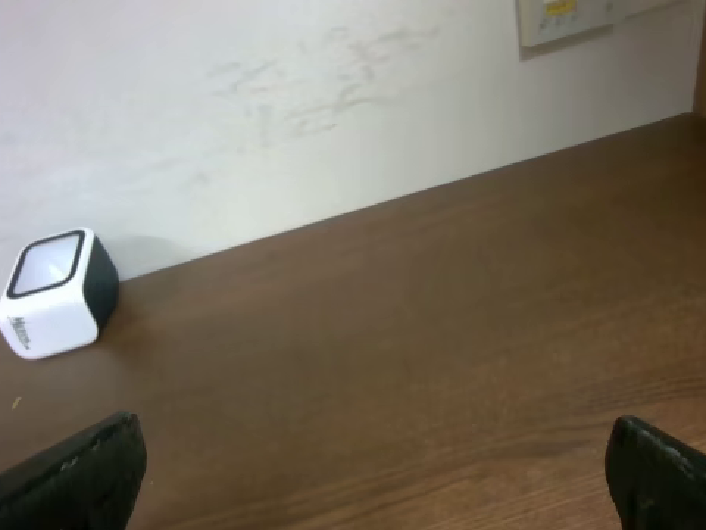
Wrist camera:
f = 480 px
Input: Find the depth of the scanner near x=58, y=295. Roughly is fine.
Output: approximately 49 cm
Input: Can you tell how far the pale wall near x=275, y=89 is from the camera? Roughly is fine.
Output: approximately 54 cm
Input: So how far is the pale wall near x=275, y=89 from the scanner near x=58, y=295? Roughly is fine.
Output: approximately 31 cm
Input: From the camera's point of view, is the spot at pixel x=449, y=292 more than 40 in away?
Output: no
